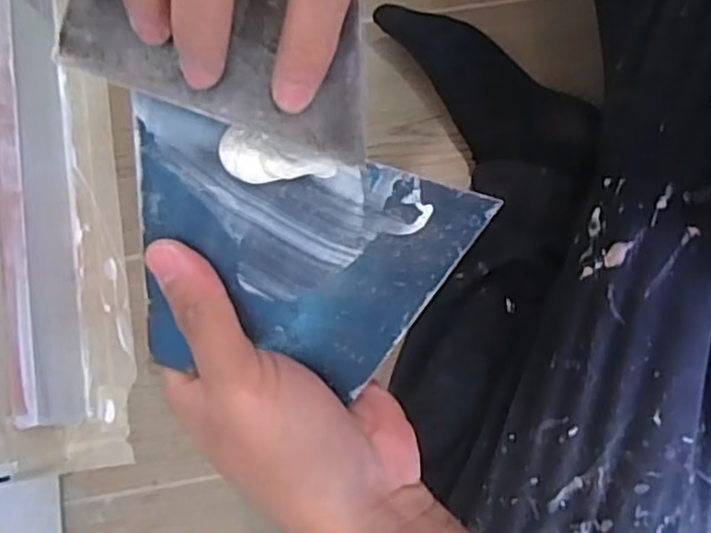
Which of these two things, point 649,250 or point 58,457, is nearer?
point 649,250

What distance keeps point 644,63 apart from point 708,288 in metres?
0.162

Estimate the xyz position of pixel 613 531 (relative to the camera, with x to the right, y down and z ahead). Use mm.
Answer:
(166, 169, 434)

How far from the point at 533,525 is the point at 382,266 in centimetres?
25.4

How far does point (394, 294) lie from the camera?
27.0 centimetres

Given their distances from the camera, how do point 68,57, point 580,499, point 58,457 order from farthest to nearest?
point 58,457 > point 580,499 > point 68,57

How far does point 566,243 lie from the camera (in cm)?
53.5

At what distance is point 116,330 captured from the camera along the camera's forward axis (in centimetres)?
62.6

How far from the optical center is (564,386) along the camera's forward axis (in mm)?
444

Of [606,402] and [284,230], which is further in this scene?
[606,402]

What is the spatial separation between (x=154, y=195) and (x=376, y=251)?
8.9 centimetres

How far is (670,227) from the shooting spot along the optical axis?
17.34 inches

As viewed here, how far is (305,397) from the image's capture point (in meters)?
0.251

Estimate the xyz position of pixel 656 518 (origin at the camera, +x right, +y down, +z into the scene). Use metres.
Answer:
(0.192, 0.161, 0.432)

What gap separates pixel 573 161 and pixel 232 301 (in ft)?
1.255

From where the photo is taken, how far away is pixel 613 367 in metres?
0.442

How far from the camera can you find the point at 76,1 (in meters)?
0.239

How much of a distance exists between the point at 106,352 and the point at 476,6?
0.481 m

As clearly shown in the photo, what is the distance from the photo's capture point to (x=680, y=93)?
453 millimetres

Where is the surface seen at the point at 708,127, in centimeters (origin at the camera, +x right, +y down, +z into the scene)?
(24.1, -9.5, 44.4)

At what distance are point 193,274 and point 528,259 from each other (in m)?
0.346

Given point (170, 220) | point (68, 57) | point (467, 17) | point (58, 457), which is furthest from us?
point (467, 17)
